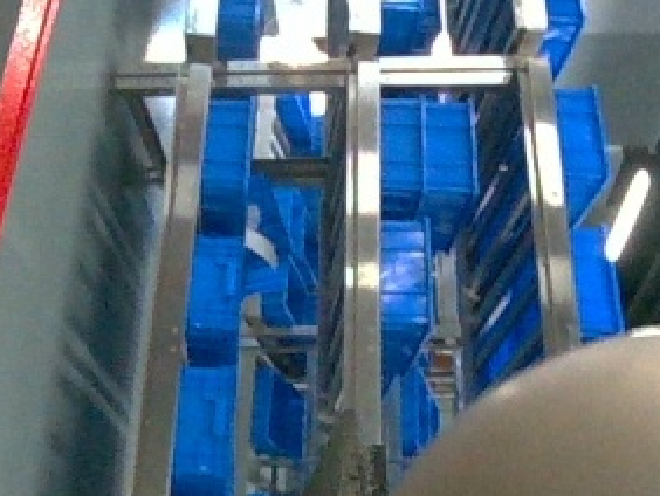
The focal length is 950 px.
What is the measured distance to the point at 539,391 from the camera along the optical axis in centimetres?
8.2

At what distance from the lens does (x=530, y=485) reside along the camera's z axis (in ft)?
0.24

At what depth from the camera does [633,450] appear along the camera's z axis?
0.242 ft

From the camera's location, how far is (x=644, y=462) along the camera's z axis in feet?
0.24
